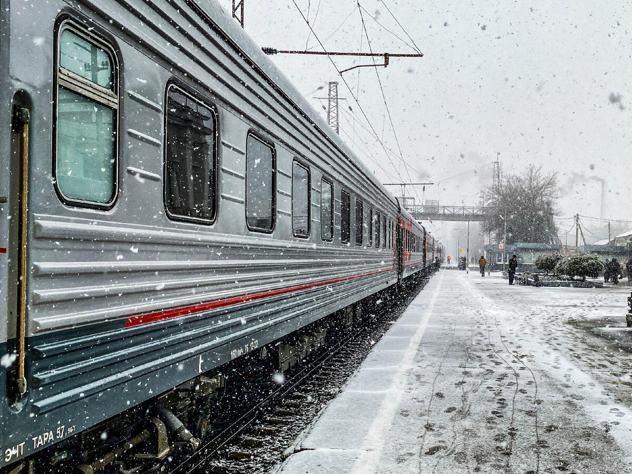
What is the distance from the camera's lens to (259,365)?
5746 mm

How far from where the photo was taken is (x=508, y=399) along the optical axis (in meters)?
5.63

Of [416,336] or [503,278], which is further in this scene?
[503,278]

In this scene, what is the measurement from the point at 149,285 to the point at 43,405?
87 cm

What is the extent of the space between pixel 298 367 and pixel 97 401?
5.19m

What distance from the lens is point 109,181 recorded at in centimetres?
272

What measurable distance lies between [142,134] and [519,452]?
354cm

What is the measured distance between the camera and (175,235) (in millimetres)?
3258

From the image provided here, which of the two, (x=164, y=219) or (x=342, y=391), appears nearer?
(x=164, y=219)

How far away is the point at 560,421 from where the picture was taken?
493cm

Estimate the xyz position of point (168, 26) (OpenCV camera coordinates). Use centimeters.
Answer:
(-86, -123, 322)

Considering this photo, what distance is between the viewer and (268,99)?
16.1 feet

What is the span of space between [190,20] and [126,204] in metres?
1.37

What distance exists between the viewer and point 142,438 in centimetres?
334

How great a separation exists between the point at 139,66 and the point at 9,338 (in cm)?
157

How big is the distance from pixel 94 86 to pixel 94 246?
756 mm

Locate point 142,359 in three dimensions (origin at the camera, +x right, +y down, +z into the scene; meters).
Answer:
(-0.93, 0.66, 2.97)

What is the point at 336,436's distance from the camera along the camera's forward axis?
4535 mm

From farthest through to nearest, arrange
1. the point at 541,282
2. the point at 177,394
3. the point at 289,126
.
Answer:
the point at 541,282
the point at 289,126
the point at 177,394

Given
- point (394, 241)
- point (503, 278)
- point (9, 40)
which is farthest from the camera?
point (503, 278)

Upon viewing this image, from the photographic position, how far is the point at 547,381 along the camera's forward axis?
643 centimetres

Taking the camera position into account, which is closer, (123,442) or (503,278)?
(123,442)

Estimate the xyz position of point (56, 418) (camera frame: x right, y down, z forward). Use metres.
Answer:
(-1.10, 0.77, 2.34)
